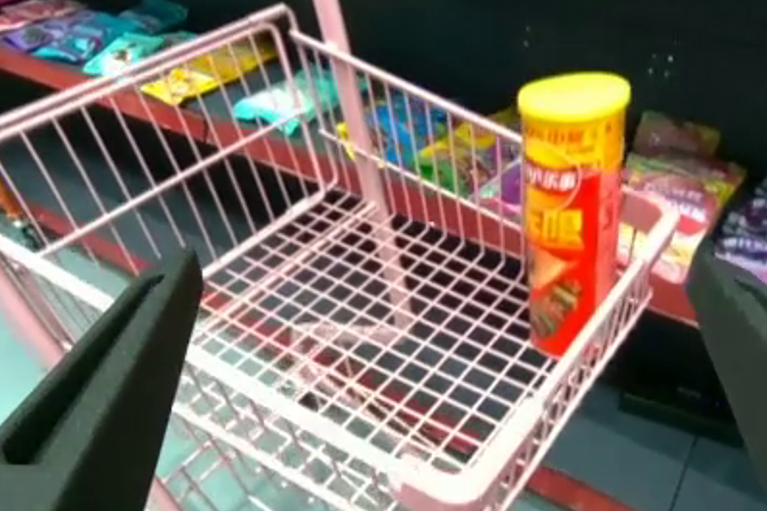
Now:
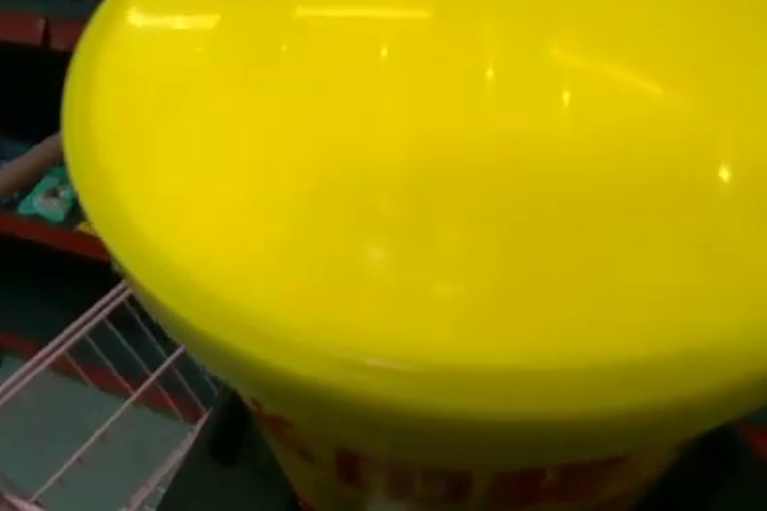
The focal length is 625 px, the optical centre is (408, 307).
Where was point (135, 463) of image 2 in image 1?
hidden
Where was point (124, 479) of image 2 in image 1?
hidden
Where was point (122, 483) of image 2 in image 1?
hidden
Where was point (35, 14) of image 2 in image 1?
out of view
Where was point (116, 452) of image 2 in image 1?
hidden
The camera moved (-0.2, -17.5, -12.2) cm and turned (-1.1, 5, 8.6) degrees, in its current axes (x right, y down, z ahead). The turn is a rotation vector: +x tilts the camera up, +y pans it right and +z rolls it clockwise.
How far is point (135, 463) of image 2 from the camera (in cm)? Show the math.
In image 1: hidden, so can't triangulate
Depth ≈ 138.1 cm
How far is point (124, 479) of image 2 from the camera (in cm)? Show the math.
In image 1: hidden, so can't triangulate
Depth ≈ 135.8 cm
